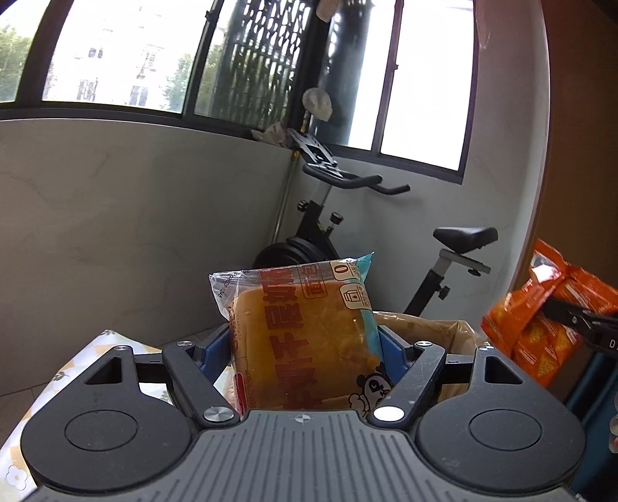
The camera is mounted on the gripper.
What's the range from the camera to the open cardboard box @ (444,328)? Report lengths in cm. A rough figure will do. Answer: 37 centimeters
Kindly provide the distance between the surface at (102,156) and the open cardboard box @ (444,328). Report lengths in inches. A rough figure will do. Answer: 43 inches
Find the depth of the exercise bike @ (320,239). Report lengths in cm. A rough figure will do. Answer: 126 centimeters
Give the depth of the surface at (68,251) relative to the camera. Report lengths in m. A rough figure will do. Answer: 0.77 meters
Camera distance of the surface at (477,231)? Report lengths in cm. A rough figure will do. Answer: 80 centimeters
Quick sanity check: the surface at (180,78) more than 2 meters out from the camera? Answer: No
